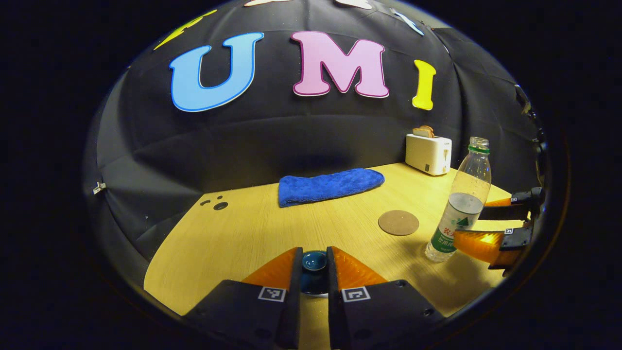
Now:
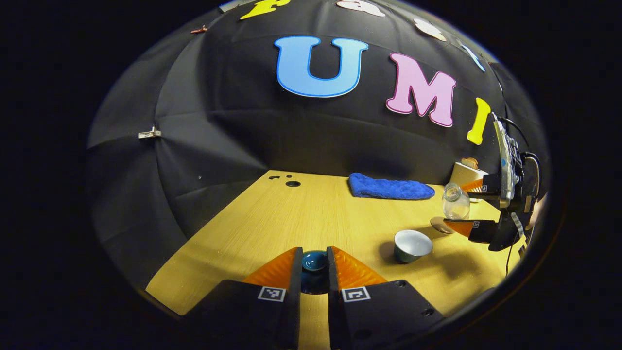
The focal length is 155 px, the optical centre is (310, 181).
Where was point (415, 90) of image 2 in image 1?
[328, 65]
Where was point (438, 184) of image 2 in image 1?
[393, 163]
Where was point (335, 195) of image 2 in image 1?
[259, 210]
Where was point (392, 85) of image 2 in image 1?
[298, 67]
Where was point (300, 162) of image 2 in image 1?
[228, 179]
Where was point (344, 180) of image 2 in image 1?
[276, 187]
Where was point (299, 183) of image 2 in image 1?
[227, 204]
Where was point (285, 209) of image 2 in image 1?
[206, 240]
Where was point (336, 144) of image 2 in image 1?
[250, 151]
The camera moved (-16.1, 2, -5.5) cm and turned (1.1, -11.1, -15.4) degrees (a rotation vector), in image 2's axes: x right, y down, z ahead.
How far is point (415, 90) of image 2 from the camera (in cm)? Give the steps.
Match in image 1: (328, 65)
Lens distortion: too large to triangulate
Depth ≈ 39.0 cm
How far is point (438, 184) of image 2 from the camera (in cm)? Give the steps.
Match in image 1: (393, 163)
Lens distortion: too large to triangulate
Depth ≈ 60.2 cm
